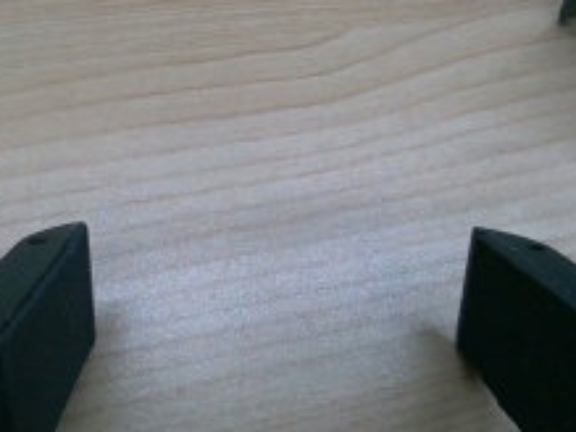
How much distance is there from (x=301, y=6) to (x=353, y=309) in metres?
0.086

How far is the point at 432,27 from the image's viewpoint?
0.512ft

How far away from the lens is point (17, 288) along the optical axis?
2.64 inches

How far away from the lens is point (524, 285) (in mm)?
81

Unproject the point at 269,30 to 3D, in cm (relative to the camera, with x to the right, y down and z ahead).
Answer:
(-0.5, -4.8, 14.9)

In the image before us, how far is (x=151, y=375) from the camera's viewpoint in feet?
0.334

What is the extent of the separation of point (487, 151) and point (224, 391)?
8.1 cm

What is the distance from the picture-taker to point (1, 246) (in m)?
0.111

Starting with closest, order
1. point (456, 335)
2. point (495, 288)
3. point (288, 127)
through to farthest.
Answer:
point (495, 288) → point (456, 335) → point (288, 127)

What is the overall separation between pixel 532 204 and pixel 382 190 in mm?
33

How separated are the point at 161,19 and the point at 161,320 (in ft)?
0.270

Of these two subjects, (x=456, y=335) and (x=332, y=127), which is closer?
(x=456, y=335)

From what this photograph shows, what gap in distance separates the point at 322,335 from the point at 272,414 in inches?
0.70

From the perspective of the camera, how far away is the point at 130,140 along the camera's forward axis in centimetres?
12.7

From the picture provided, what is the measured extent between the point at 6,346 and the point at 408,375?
0.241 ft

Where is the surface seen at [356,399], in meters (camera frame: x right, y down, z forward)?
(0.012, 0.033, 0.104)

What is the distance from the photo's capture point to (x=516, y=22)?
0.526 feet

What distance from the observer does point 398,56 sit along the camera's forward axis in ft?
0.490

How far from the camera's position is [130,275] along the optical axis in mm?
111

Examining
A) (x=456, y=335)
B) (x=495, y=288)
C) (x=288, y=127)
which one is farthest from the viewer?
(x=288, y=127)

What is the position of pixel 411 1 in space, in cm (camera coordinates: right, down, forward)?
(3.3, -5.8, 16.0)

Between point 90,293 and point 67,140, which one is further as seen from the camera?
point 67,140

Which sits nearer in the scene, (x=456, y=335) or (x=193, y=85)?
(x=456, y=335)
